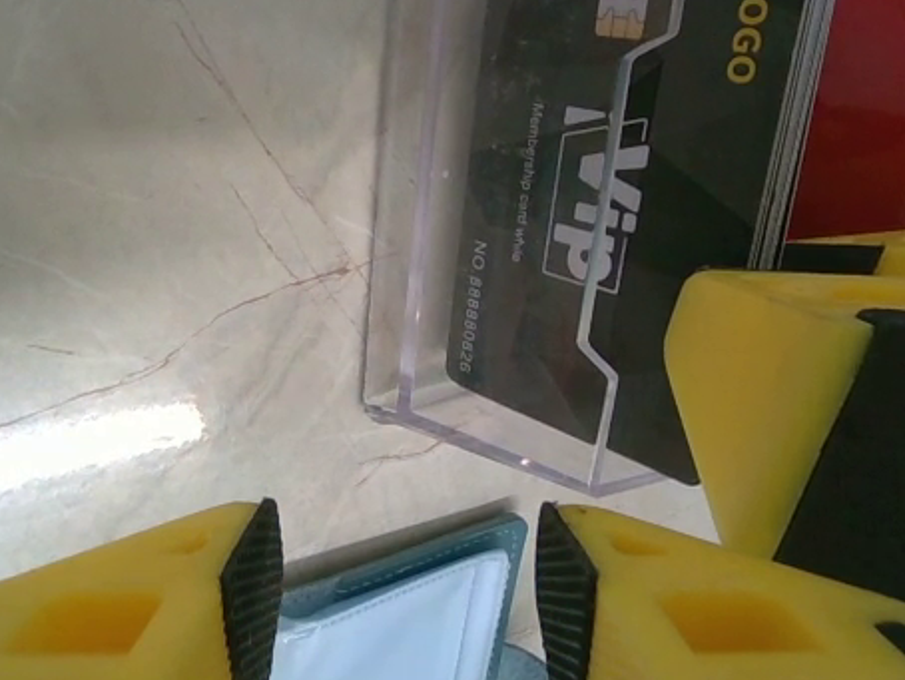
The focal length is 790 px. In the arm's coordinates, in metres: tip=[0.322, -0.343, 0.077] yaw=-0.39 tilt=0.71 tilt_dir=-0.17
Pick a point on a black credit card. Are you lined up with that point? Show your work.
Black credit card: pixel (577, 0)
Spot straight below the gripper: (195, 375)
Offset right in the picture ≈ 0.058 m
Offset up in the picture ≈ 0.061 m
Picture right, in the arm's axes = (cos(yaw), sin(yaw)) = (cos(-0.39), sin(-0.39)) = (0.925, -0.380)
Picture up, in the arm's axes = (-sin(yaw), cos(yaw)) = (0.380, 0.925)
Move = offset right × picture right + offset up × picture up = 0.058 × (0.925, -0.380) + 0.061 × (0.380, 0.925) = (0.077, 0.034) m
Target = tip + move = (0.322, -0.343) + (0.077, 0.034) = (0.399, -0.309) m
Distance to move = √(0.077² + 0.034²) = 0.084 m
Lined up (within 0.02 m)? 0.084 ≥ 0.02, so no
